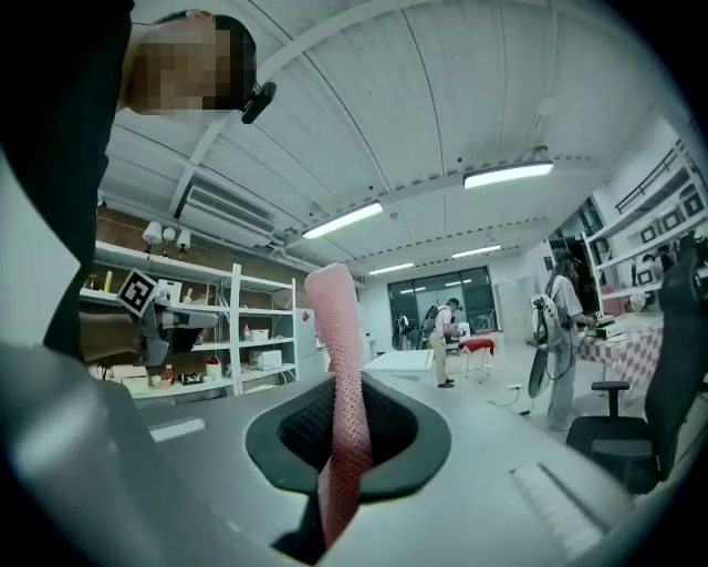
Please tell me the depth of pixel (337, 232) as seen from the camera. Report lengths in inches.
Its depth is about 115.9 in.
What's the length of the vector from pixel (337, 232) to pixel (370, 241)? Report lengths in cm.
About 82.0 cm, straight-line.
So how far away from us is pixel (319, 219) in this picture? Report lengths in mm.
Somewhere near 2519 mm.
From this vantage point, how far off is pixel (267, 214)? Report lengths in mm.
I'd estimate 2156 mm.
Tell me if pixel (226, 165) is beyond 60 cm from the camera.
Yes.
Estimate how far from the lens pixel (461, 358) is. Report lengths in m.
Roughly 3.511 m.
